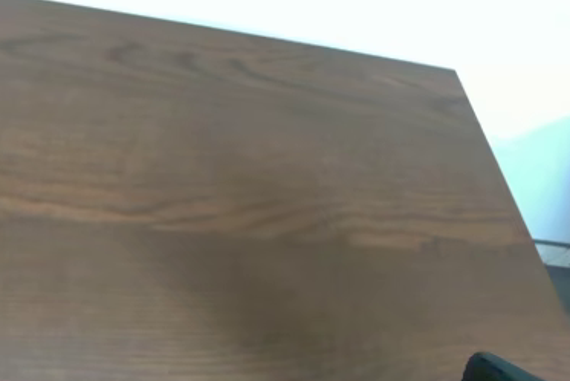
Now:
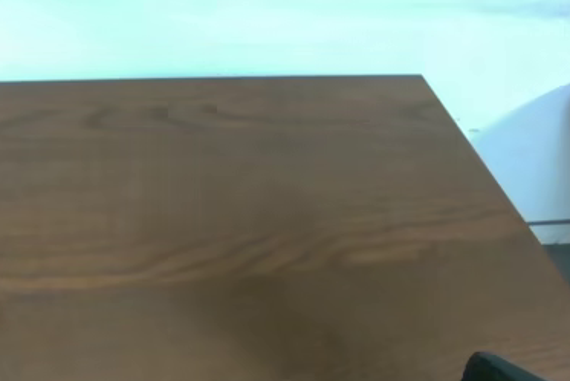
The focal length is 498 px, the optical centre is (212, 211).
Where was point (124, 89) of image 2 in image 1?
[154, 28]
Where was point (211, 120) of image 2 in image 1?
[237, 76]
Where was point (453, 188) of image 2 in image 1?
[465, 189]
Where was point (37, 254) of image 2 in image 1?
[42, 179]
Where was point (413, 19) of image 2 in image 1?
[460, 9]
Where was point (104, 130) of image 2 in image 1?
[127, 66]
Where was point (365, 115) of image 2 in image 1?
[392, 100]
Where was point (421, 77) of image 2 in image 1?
[454, 72]
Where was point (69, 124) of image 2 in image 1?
[92, 53]
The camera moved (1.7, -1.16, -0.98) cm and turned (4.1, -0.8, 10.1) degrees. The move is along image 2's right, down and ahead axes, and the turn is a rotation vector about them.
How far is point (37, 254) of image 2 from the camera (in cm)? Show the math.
Same point in image 1: (42, 179)
Lens distortion: small
Corrected for the turn = (42, 179) rotated by (-4.1, 0.8, -10.1) degrees = (50, 244)
Disparity in x = 50 - 37 = 13 px
Pixels from centre = 50 - 212 = -162 px
Depth = (focal length * move right - pixels from centre * move ahead) / disparity = (498 * 1.7 - (-162) * (-0.98)) / 13 = (846.6 - 158.76) / 13 = 687.84 / 13 = 52.9 cm
